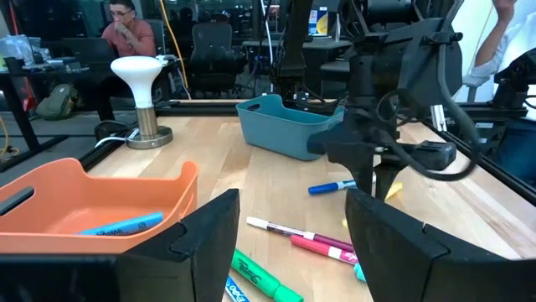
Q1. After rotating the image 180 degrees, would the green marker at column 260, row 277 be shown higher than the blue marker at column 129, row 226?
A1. yes

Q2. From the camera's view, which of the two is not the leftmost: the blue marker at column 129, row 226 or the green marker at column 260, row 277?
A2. the green marker

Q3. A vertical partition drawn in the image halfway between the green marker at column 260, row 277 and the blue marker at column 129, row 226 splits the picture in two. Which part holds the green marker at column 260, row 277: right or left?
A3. right

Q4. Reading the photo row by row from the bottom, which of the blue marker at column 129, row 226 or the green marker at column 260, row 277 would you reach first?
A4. the green marker

